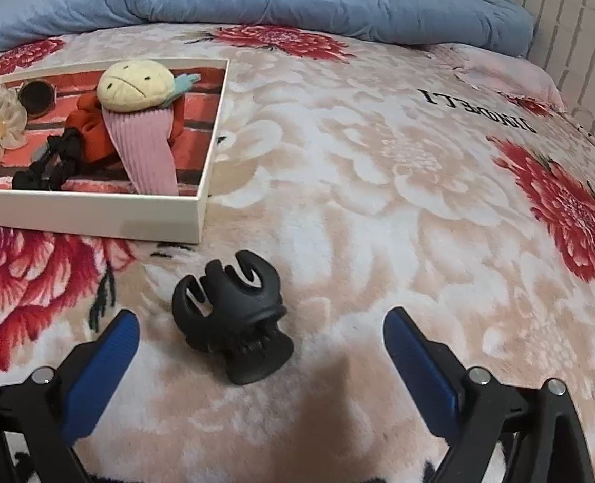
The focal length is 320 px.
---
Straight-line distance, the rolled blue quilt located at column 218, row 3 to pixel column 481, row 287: 0.69 metres.
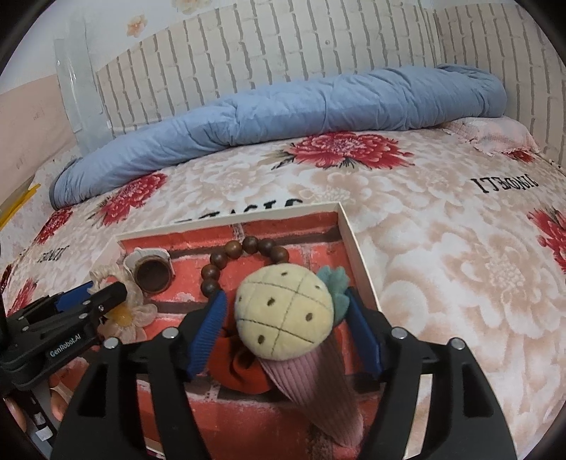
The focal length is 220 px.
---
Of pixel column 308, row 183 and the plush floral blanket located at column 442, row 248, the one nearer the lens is the plush floral blanket located at column 442, row 248.
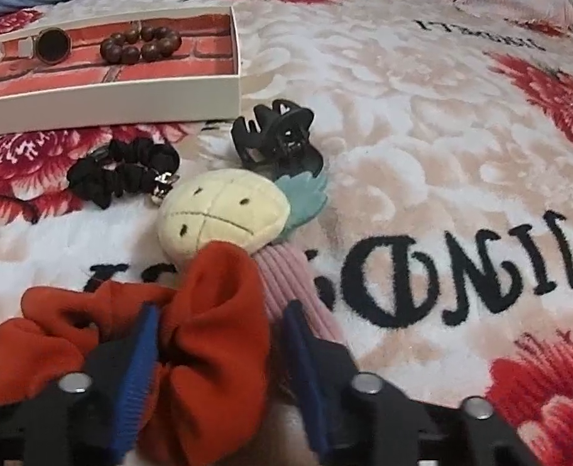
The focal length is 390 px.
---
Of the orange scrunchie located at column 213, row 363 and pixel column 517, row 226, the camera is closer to the orange scrunchie located at column 213, row 363.
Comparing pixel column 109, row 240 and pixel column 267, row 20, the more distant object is pixel column 267, row 20.
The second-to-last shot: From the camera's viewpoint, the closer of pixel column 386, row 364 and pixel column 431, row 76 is pixel column 386, row 364.
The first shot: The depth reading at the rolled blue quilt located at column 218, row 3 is 0.52 metres.
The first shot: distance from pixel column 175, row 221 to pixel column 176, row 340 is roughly 0.06 metres
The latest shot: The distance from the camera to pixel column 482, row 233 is 0.20 metres.
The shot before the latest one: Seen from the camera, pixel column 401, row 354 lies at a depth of 0.06 metres.
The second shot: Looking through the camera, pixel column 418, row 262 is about 0.18 metres away.
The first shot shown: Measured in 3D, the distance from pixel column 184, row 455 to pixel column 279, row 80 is 0.35 metres.
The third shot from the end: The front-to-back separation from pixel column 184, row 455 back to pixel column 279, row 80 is 0.22 metres.
